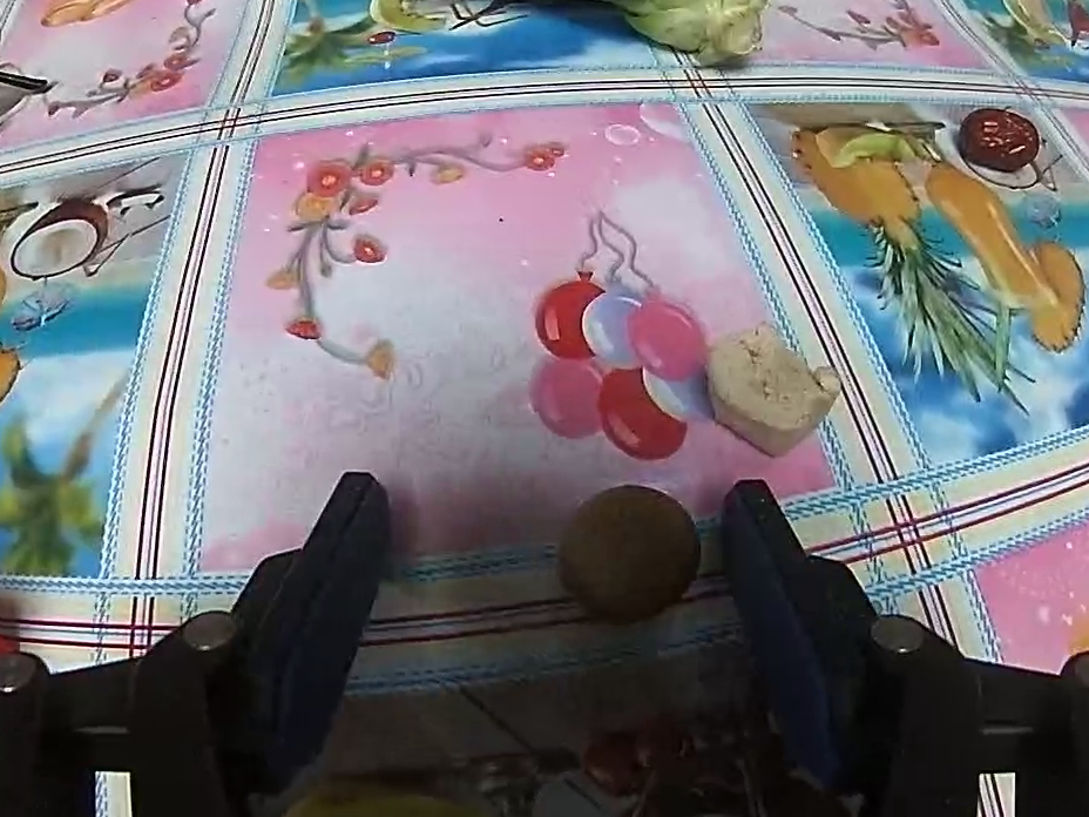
I'd like to know the width of the round brown fruit seen at (626, 551).
Answer: 21 mm wide.
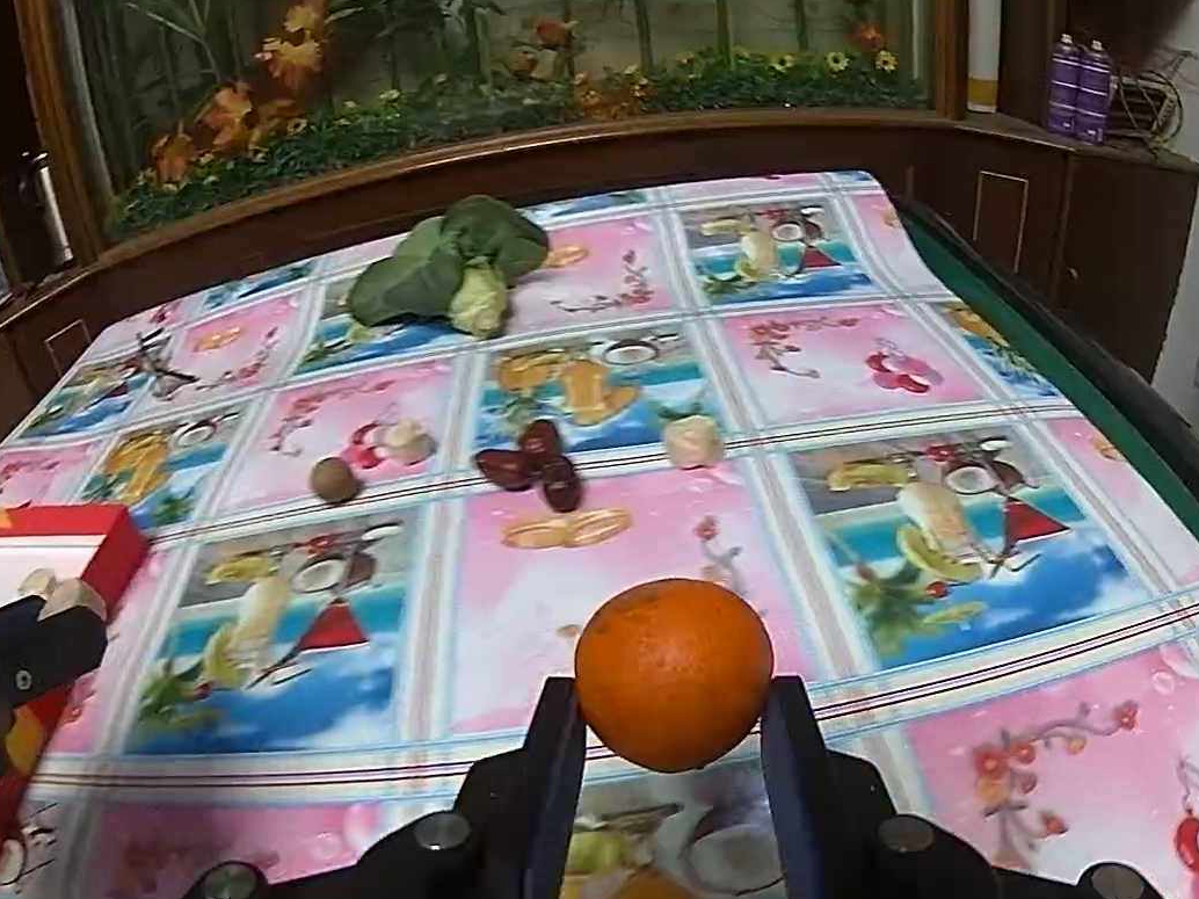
I'd like to know the width of the orange seen at (673, 664).
Answer: 32 mm wide.
